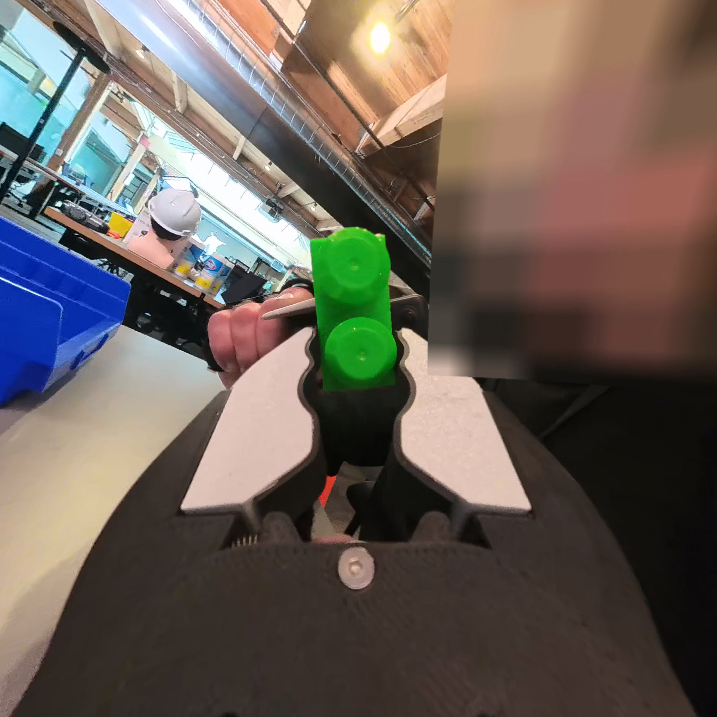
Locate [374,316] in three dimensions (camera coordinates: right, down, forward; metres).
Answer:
(0.006, -0.017, 0.122)

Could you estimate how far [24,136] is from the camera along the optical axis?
12.919 feet

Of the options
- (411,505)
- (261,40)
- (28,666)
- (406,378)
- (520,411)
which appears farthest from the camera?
(261,40)

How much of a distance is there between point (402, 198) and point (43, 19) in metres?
5.706

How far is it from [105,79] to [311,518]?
762.3 centimetres

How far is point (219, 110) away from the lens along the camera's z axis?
342.1cm

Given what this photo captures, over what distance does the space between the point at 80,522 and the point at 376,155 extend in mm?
4617

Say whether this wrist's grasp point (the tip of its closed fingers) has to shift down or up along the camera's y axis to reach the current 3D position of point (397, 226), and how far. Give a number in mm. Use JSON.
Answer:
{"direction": "up", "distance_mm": 1809}

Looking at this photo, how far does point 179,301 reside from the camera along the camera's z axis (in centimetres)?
207.6

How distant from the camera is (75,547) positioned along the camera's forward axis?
7.17 inches

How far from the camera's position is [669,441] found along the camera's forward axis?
228 millimetres

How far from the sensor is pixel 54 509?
195 mm

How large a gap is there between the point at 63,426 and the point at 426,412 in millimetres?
328

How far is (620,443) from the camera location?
0.804ft

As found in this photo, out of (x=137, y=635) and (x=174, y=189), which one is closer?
(x=137, y=635)

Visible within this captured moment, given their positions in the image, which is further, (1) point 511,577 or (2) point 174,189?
(2) point 174,189

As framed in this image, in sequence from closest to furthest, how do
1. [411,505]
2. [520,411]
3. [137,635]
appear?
[137,635]
[411,505]
[520,411]

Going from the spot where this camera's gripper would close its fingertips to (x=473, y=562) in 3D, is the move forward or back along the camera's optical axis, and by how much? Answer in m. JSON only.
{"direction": "back", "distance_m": 0.093}

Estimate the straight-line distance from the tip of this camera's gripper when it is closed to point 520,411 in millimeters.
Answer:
242

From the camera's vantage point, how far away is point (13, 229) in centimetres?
34.6

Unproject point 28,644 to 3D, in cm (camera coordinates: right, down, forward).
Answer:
(-15.0, 13.0, 13.7)

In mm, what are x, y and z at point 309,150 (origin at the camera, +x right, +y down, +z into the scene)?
(-618, -2639, 3813)

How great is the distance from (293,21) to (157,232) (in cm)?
265.8

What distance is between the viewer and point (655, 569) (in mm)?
199

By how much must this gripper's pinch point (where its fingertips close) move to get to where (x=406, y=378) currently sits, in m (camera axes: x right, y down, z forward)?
(0.016, 0.017, -0.045)

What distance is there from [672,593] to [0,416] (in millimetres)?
490

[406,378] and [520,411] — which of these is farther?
[520,411]
